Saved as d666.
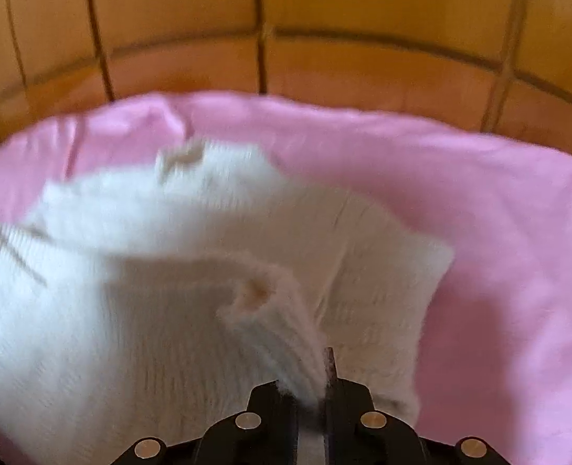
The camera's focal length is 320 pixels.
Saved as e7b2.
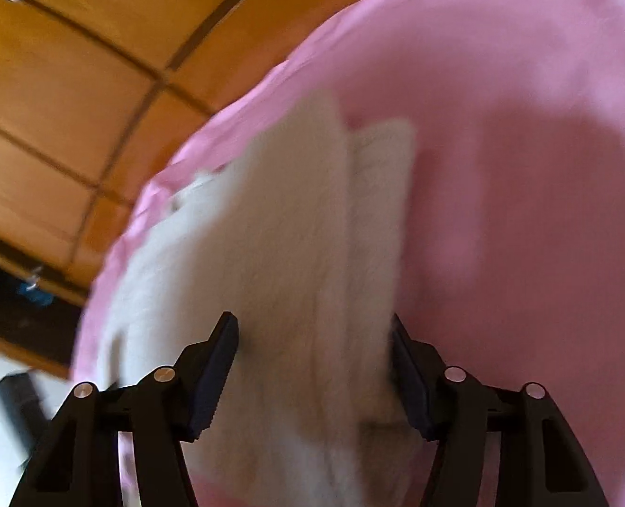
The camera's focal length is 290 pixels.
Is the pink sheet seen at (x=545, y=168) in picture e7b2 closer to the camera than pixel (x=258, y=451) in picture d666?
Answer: Nope.
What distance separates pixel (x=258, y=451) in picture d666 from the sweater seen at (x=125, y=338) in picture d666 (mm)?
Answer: 164 millimeters.
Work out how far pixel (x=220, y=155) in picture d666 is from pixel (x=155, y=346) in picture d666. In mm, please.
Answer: 278 millimeters.
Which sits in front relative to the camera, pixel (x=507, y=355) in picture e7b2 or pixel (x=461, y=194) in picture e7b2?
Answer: Pixel (x=507, y=355) in picture e7b2.
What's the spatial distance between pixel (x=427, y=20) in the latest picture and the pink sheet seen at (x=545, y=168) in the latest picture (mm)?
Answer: 205 millimeters.
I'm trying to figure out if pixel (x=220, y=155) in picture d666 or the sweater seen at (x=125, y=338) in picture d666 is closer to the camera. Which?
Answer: The sweater seen at (x=125, y=338) in picture d666.
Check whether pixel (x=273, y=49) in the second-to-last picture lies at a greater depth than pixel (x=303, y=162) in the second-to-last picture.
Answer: Yep.
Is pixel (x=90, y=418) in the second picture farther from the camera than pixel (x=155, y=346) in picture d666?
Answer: Nope.
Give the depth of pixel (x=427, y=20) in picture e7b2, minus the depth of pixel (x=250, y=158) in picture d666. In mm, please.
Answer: -192 millimeters.
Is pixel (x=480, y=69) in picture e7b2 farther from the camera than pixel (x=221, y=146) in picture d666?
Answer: Nope.
